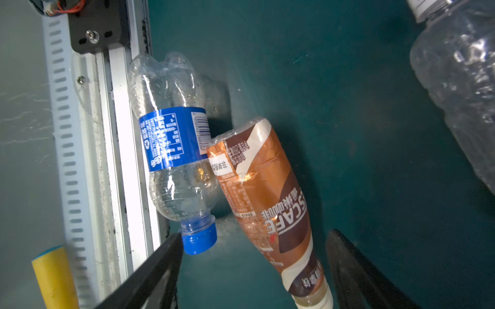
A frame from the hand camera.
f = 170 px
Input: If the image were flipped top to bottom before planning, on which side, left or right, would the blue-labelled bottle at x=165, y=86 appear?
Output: Left
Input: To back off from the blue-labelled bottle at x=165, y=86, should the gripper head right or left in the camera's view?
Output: Right
